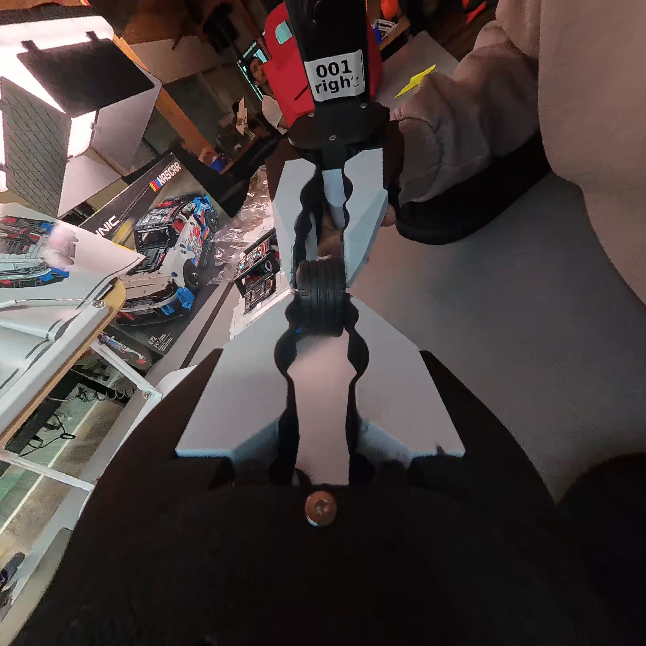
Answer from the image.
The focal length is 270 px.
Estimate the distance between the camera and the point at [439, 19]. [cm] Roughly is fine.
Its depth is about 380 centimetres.

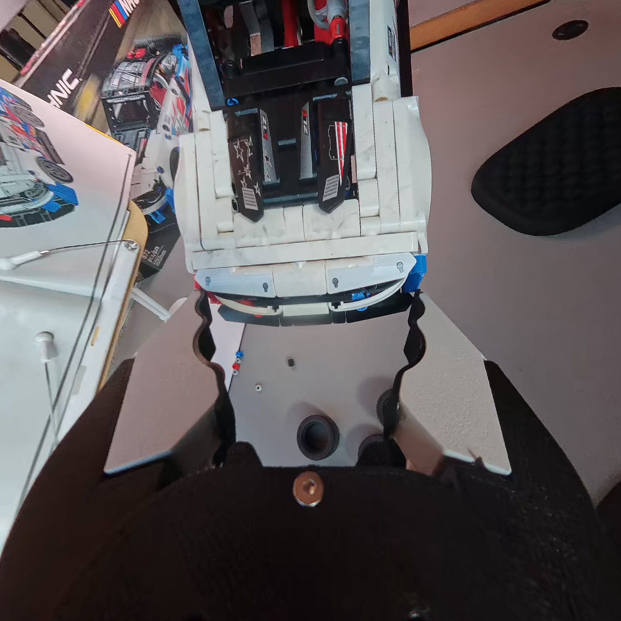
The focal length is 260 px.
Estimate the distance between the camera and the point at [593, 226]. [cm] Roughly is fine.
Its depth is about 26 centimetres.

